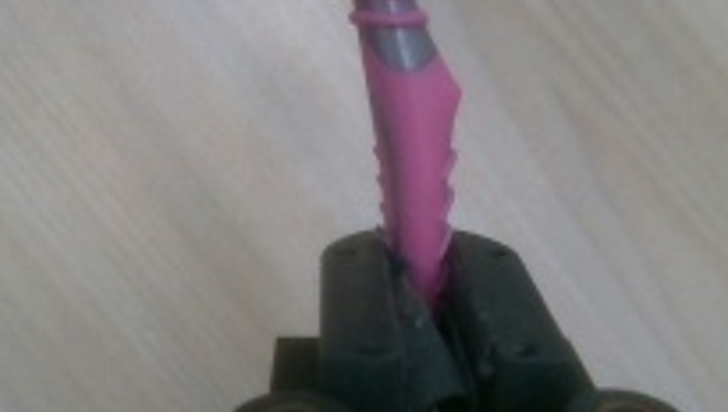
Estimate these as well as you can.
How far from the camera would you say the slim toothbrush located at (403,150) is? Answer in inches. Number only.
=> 3.6
Estimate the distance from the camera to the spot at pixel (463,12). Answer in inches. Number only.
=> 7.5
Estimate the distance from the camera to the spot at pixel (342,79). Answer in inches. Number only.
=> 7.2
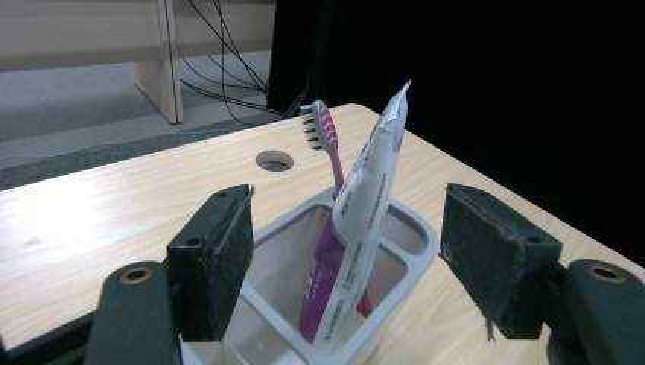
How far from the camera would you say the pink-and-white toothbrush located at (327,140) is? Answer in inches. Number only.
=> 6.9
Estimate the distance from the camera to the toothpaste tube located at (365,206). Answer in inches. Number only.
=> 5.0
Estimate the distance from the camera to the spot at pixel (230,43). Answer in inches. Number only.
=> 65.4
